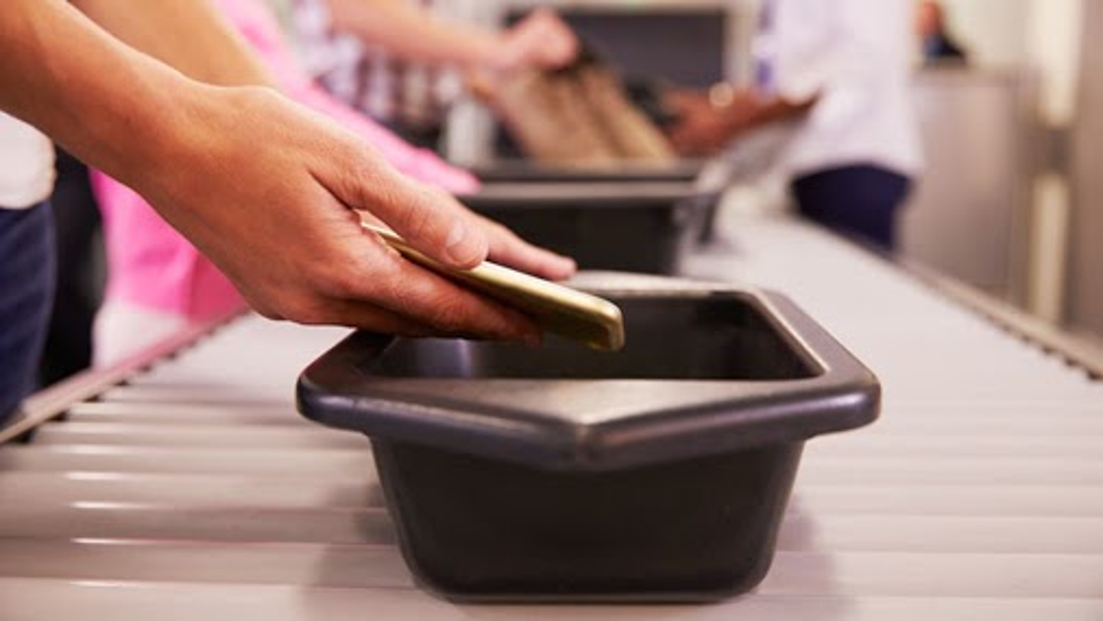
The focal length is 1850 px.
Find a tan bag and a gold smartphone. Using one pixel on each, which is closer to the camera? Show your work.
Tan bag: pixel (576, 118), depth ≈ 243.7 cm
Gold smartphone: pixel (530, 297), depth ≈ 87.9 cm
Depths: 87.9 < 243.7
Closer: gold smartphone
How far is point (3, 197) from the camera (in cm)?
113.4
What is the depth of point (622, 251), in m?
1.62
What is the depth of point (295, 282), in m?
0.91
